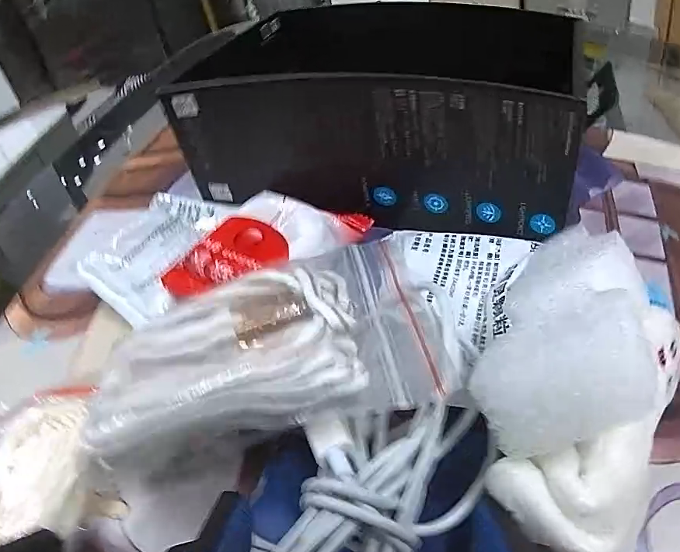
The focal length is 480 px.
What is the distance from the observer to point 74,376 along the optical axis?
0.187 meters

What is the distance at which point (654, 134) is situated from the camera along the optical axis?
0.889ft

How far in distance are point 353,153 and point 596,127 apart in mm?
172

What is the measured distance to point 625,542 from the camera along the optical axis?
0.343ft

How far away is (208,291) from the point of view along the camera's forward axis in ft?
0.567

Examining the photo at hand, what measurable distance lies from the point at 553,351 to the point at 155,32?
2.140 meters

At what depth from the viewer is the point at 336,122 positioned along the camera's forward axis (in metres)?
0.179

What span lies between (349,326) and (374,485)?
0.043m

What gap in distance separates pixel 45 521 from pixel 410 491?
4.79 inches

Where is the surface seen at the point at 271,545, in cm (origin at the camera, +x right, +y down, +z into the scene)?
(-2.1, 7.9, 12.4)

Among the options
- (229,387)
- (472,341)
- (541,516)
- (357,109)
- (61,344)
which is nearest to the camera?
(541,516)

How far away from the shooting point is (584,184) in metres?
0.216

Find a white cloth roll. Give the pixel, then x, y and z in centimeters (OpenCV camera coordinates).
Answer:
(572, 493), at (5.4, 4.8, 9.1)

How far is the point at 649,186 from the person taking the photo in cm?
21.1

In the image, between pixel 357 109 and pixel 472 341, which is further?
pixel 357 109

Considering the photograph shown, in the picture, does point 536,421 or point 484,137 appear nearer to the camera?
point 536,421

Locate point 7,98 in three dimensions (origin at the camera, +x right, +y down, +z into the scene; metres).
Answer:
(-2.032, -1.247, 2.302)

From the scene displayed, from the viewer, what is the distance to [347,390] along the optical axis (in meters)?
0.114
